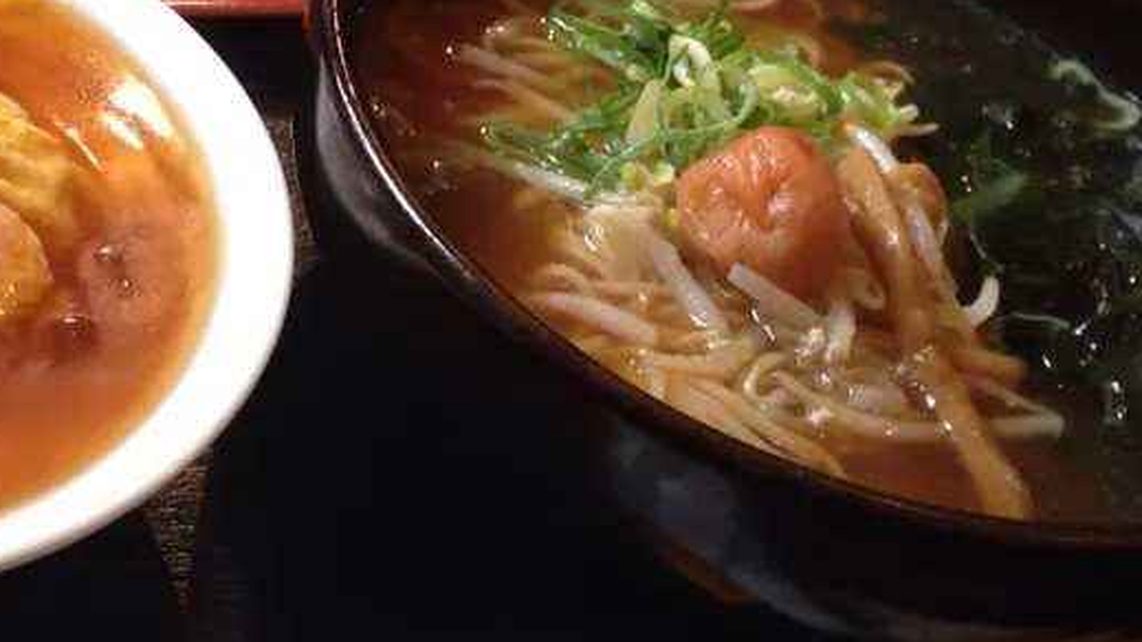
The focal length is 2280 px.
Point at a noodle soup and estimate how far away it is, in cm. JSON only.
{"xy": [837, 220], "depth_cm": 49.3}
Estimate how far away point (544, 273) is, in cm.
50.7
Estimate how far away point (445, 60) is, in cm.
54.5
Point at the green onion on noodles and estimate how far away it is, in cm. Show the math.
Pixel: (676, 89)
Edge pixels: (482, 128), (892, 89)
Span in the image = √((892 - 482)² + (128 - 89)²) = 412 px
True span ≈ 9.8 cm
Distance = focal length × true span / span in the image = 2280 × 9.8 / 412 = 54.2 cm
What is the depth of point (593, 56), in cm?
55.6
